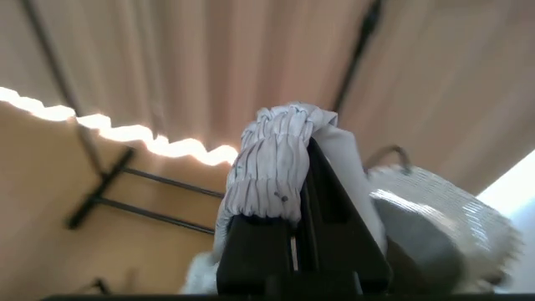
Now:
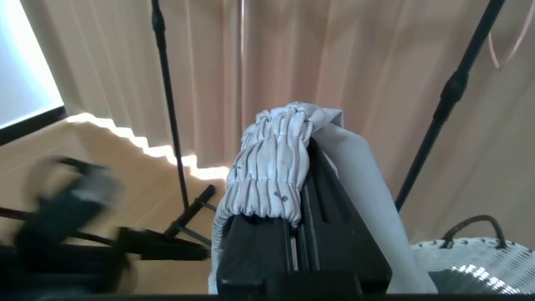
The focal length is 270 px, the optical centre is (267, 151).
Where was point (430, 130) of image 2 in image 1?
[347, 66]
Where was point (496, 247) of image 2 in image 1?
[402, 172]
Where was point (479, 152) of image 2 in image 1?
[389, 89]
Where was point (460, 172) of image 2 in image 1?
[373, 109]
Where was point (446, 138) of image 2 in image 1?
[362, 76]
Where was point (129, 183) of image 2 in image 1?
[19, 156]
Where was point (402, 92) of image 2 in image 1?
[320, 30]
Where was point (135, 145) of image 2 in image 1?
[21, 109]
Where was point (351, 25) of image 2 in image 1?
out of view
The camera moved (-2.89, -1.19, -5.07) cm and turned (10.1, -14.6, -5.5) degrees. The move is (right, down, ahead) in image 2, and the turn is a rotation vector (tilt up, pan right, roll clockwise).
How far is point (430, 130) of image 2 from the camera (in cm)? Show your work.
In image 1: (347, 66)
Lens distortion: small
Without the rotation = (347, 66) rotated by (-10.1, 14.6, 5.5) degrees = (431, 121)
Shift in y = 121 - 130 = -9 px, too small to triangulate
Depth ≈ 54.8 cm
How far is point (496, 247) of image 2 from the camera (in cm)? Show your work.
In image 1: (402, 172)
Lens distortion: small
Without the rotation = (402, 172) rotated by (-10.1, 14.6, 5.5) degrees = (505, 250)
Shift in x = 505 - 496 = 9 px, too small to triangulate
Depth ≈ 64.5 cm
